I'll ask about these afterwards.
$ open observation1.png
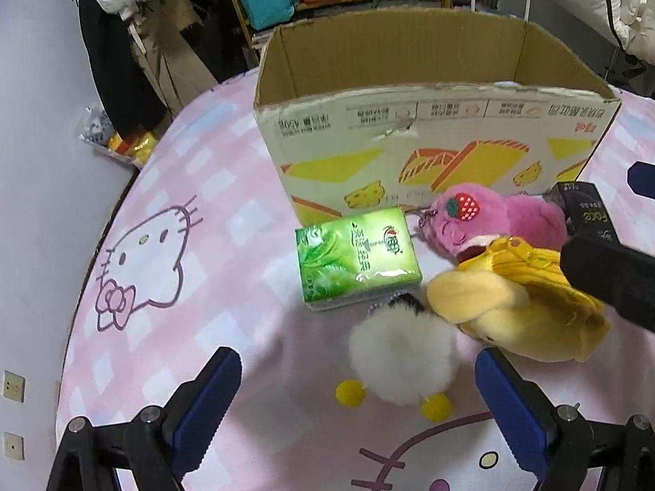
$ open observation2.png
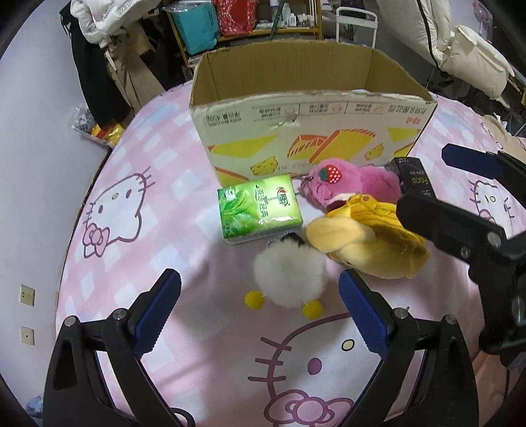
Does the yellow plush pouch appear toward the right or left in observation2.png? Right.
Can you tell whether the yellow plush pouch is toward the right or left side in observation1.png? Right.
